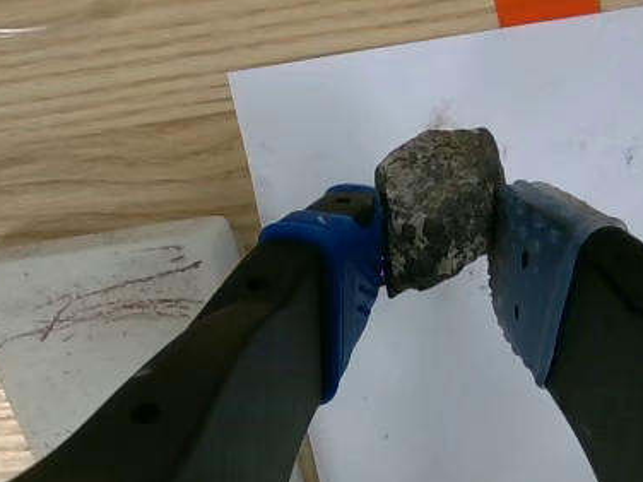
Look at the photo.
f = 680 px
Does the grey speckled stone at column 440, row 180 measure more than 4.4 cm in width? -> No
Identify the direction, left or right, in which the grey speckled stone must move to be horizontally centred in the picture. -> Left
